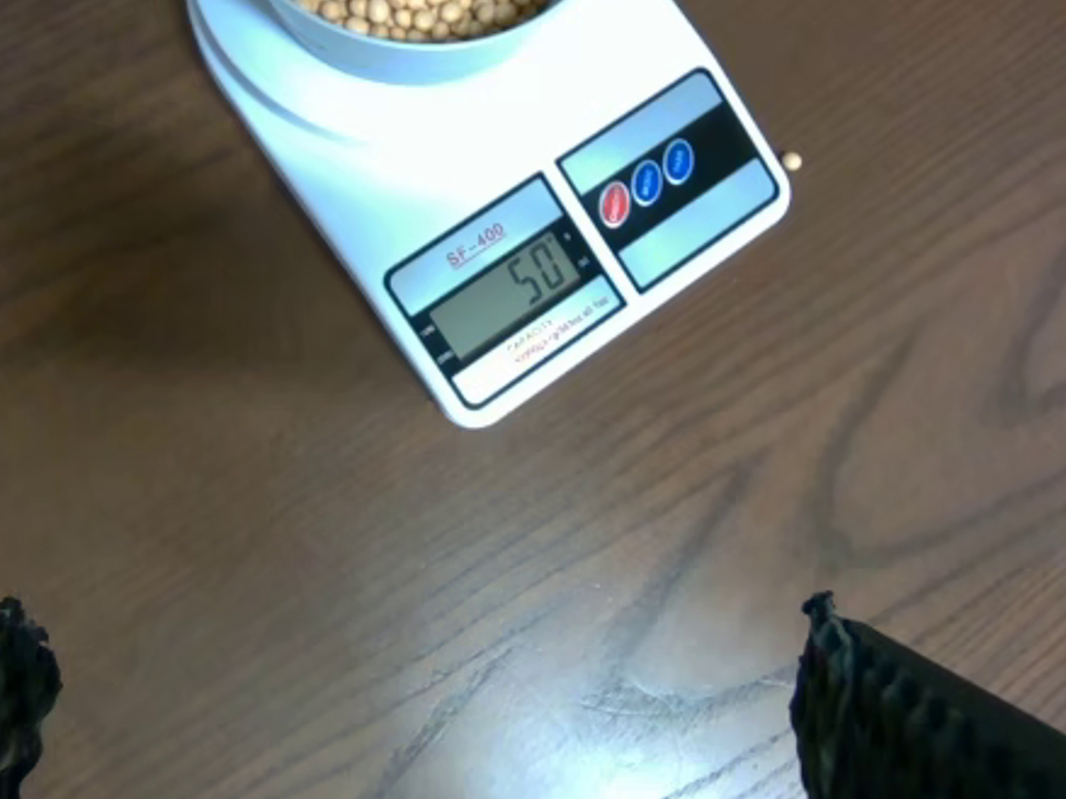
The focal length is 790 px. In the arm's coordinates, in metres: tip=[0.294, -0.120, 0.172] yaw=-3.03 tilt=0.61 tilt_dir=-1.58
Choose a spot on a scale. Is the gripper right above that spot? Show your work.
Scale: at (530, 193)
Spot straight below the gripper: (383, 561)
Offset right in the image ≈ 0.047 m
Offset up in the image ≈ 0.126 m
Image right, in the arm's axes = (cos(yaw), sin(yaw)) = (cos(-3.03), sin(-3.03)) = (-0.994, -0.111)
Image up, in the arm's axes = (-sin(yaw), cos(yaw)) = (0.111, -0.994)
Move = offset right × image right + offset up × image up = 0.047 × (-0.994, -0.111) + 0.126 × (0.111, -0.994) = (-0.033, -0.130) m
New position = tip + move = (0.294, -0.120) + (-0.033, -0.130) = (0.261, -0.250) m
Distance to move = √((-0.033)² + (-0.130)²) = 0.134 m
Lined up (within 0.02 m)? 0.134 ≥ 0.02, so no
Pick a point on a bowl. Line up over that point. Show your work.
Bowl: at (384, 59)
Spot straight below the gripper: (383, 561)
Offset right in the image ≈ -0.004 m
Offset up in the image ≈ 0.140 m
Image right, in the arm's axes = (cos(yaw), sin(yaw)) = (cos(-3.03), sin(-3.03)) = (-0.994, -0.111)
Image up, in the arm's axes = (-sin(yaw), cos(yaw)) = (0.111, -0.994)
Move = offset right × image right + offset up × image up = -0.004 × (-0.994, -0.111) + 0.140 × (0.111, -0.994) = (0.020, -0.139) m
New position = tip + move = (0.294, -0.120) + (0.020, -0.139) = (0.314, -0.259) m
Distance to move = √(0.020² + (-0.139)²) = 0.140 m
Lined up to begin with (within 0.02 m)? 0.140 ≥ 0.02, so no
